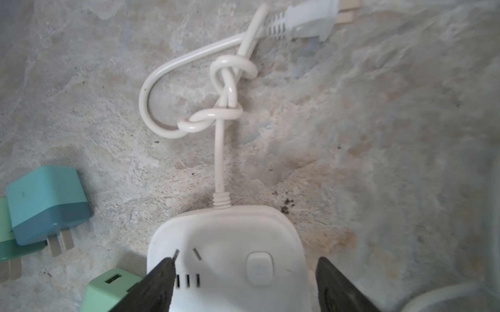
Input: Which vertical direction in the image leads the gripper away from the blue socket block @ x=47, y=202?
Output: down
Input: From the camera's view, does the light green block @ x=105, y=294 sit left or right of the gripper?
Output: left
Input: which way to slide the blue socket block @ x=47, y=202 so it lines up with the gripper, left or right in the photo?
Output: right
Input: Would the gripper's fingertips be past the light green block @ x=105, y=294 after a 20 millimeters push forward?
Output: yes
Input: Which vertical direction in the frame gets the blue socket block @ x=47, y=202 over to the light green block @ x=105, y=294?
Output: down
